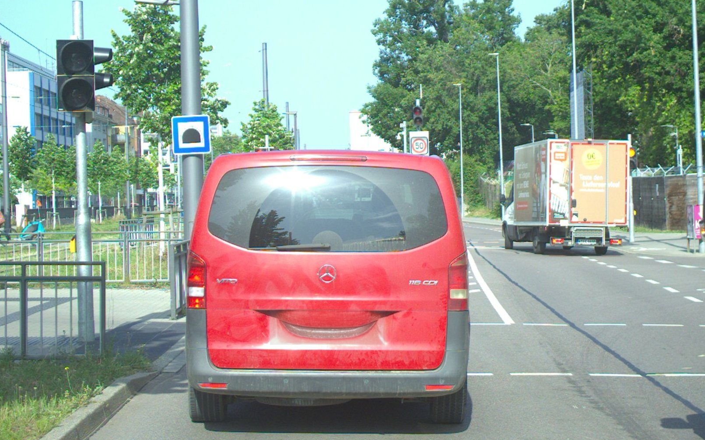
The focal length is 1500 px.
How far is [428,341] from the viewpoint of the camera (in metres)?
9.10

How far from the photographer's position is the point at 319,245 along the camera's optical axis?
29.9ft

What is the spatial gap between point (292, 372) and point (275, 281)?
565 mm

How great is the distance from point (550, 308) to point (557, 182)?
727 inches

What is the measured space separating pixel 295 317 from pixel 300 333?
28 cm

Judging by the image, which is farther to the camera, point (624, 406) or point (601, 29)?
point (601, 29)

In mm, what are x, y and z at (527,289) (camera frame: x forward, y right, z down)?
(24097, 2812, 1118)

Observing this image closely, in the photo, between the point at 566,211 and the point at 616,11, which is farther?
the point at 616,11

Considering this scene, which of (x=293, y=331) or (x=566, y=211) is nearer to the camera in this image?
(x=293, y=331)

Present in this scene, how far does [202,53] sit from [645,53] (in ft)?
158

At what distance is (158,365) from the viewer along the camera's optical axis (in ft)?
40.6

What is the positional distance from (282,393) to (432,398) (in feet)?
2.96

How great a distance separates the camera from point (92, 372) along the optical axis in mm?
12259

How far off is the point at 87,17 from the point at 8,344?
11.3ft

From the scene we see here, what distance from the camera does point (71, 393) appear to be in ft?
35.5

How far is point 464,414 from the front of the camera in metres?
9.15

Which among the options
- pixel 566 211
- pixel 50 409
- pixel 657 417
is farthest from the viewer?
pixel 566 211

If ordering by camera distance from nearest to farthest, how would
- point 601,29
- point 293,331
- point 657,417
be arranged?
point 293,331
point 657,417
point 601,29

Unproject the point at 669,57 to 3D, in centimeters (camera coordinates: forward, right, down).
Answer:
(7064, 1498, -766)

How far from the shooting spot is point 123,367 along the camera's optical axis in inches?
480

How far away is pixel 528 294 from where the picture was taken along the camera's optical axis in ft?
75.8

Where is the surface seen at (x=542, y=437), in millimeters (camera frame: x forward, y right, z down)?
(9874, 1253, 1422)

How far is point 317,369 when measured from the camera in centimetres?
908
